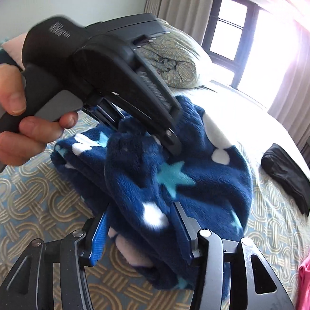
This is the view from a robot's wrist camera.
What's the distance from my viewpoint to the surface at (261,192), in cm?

The surface at (261,192) sits about 26.8 cm away.

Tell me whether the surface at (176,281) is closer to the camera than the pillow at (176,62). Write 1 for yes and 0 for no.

1

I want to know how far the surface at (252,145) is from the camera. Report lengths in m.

I'd estimate 0.429 m.

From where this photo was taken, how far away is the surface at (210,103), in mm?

637 mm, roughly.

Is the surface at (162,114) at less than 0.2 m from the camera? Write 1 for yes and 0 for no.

1

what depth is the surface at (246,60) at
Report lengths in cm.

Around 143.5 cm.

